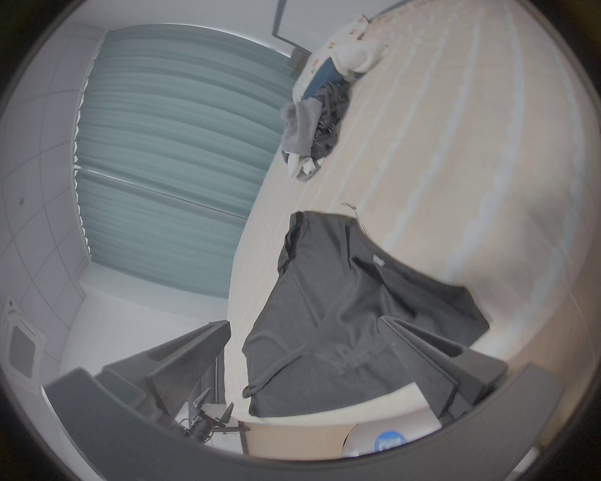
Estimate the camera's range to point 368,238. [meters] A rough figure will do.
Around 0.20 meters.

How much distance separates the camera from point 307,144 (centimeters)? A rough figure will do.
Around 34 centimeters.

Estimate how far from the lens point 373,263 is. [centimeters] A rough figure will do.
Around 18 centimeters.

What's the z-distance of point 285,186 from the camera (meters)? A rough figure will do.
Around 0.63 meters.

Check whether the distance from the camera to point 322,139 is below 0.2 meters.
No.

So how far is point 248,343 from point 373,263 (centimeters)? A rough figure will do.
Around 58 centimeters.

